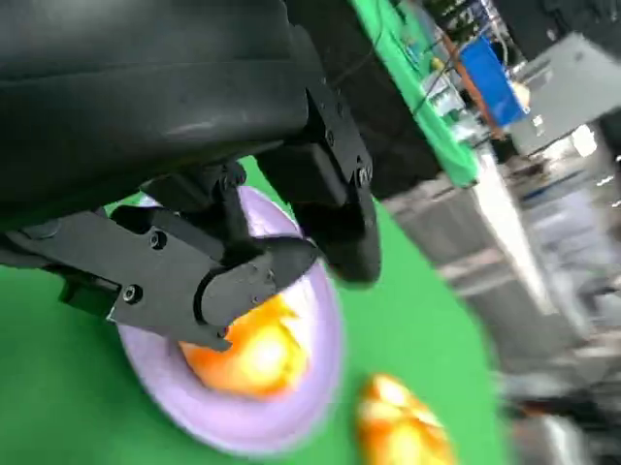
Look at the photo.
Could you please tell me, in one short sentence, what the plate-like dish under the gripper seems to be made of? It seems to be made of plastic.
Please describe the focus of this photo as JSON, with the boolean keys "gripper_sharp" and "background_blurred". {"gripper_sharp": true, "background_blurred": true}
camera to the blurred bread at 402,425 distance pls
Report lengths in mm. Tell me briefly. 325 millimetres or so.
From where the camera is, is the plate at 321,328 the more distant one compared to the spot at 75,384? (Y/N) Y
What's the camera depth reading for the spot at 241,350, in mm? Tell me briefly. Approximately 214 millimetres.
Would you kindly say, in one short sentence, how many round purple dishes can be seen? There is one round purple dish.
